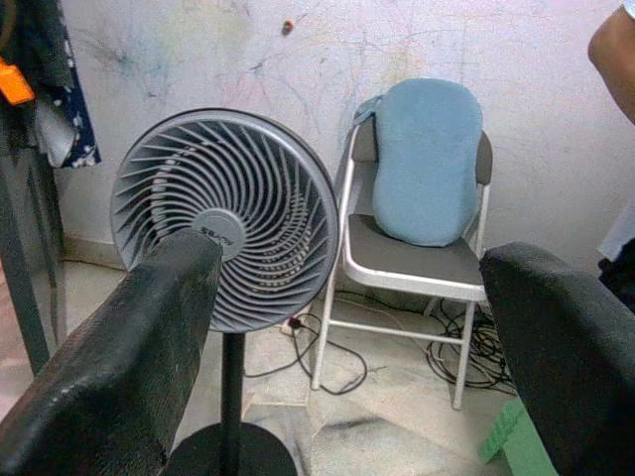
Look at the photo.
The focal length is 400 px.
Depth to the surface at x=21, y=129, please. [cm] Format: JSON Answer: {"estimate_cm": 76}
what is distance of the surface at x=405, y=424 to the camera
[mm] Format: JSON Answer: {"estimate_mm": 1005}
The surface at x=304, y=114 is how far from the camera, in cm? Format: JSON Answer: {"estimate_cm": 117}
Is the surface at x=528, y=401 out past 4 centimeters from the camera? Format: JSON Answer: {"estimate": true}
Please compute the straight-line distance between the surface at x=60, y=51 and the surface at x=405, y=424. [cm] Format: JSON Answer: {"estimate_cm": 108}
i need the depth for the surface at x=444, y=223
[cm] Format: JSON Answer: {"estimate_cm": 105}
